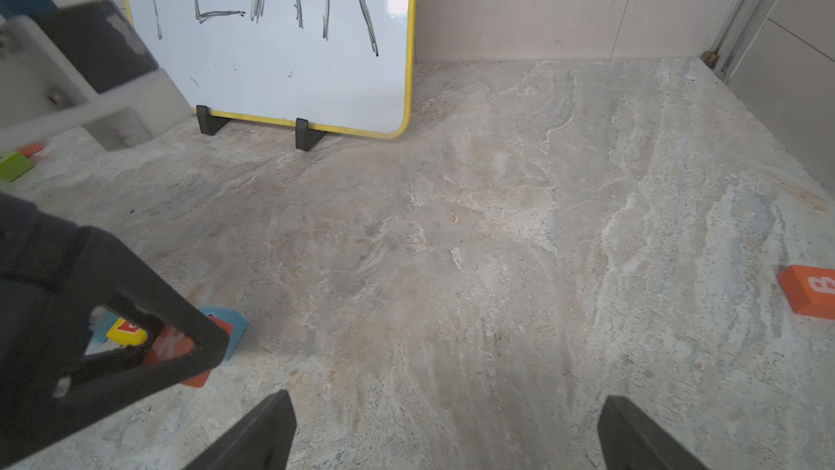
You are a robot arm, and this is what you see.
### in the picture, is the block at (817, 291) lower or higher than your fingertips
In the picture, the block at (817, 291) appears higher than the fingertips.

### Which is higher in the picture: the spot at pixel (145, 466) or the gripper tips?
The gripper tips are higher in the picture.

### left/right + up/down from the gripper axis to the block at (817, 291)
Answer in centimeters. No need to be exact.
Move the gripper 26 centimetres to the right and 5 centimetres down.

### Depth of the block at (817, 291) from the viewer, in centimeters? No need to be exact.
Looks like 22 centimetres.

